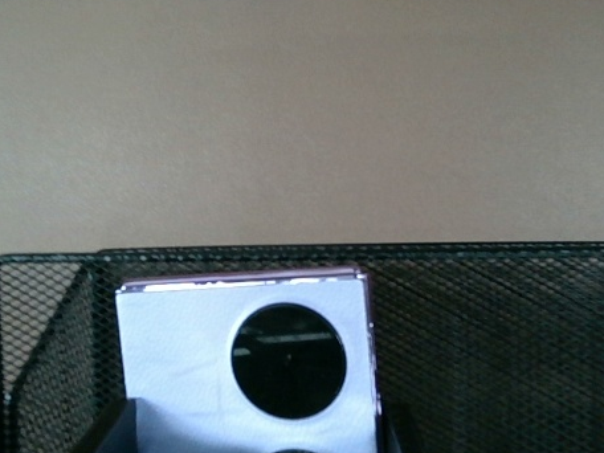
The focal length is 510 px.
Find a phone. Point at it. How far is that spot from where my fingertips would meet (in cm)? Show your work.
Where the fingertips would meet: pixel (263, 423), depth ~ 16.4 cm
Phone: pixel (254, 354), depth ~ 14.7 cm
Forward = object depth - fingertip depth = 14.7 - 16.4 = -1.7 cm
Right of the fingertips ~ -0.1 cm
Down from the fingertips ~ -2.6 cm
Distance = sqrt(forward**2 + right**2 + down**2) = sqrt((-1.7)**2 + (-0.1)**2 + (-2.6)**2) = 3.1 cm
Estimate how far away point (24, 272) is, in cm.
18.9
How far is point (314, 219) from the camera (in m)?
0.226
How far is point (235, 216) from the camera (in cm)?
22.9
